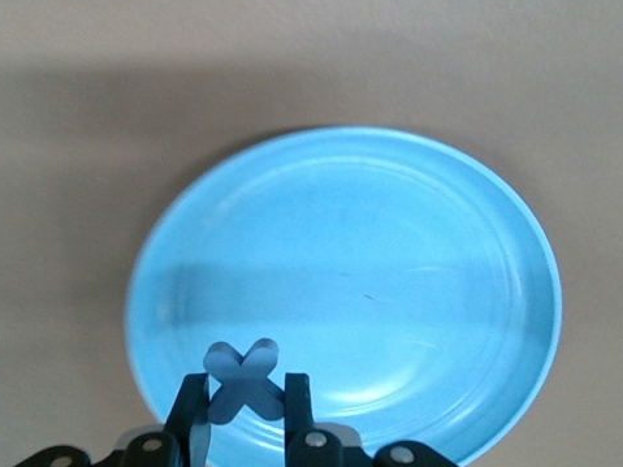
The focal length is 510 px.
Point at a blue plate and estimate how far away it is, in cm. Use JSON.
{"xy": [370, 249], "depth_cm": 23.5}
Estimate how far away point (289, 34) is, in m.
0.208
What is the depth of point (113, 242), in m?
0.240
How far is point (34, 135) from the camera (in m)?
0.223
